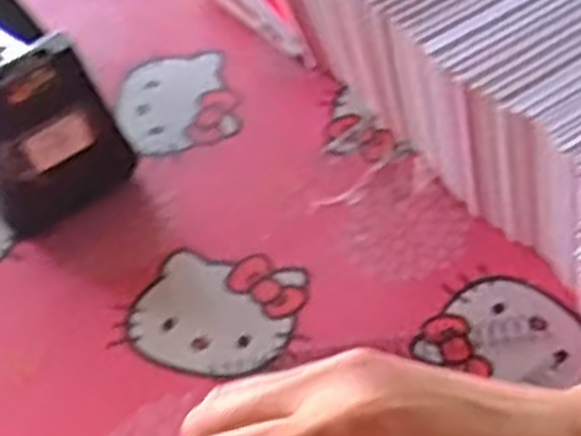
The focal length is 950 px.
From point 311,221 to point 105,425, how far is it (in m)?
0.148

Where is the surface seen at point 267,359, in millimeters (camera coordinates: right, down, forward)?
(-10, 66, 439)

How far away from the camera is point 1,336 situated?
467 millimetres

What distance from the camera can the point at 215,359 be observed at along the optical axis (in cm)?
44.7

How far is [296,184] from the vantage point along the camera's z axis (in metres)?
0.518

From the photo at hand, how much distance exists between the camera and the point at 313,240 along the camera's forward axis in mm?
488

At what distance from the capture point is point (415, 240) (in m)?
0.483

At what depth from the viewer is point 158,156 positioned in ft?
1.768

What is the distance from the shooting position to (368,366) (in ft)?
0.812

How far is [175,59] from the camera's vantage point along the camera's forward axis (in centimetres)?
59.2

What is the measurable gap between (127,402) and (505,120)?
0.713ft

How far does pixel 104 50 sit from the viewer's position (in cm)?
61.7

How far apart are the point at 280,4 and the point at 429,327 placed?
228 mm

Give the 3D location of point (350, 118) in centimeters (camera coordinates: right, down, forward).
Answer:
(3.5, -5.6, 54.9)

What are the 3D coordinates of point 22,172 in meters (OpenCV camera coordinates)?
(-0.127, -0.021, 0.470)

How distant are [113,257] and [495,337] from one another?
19.7 centimetres
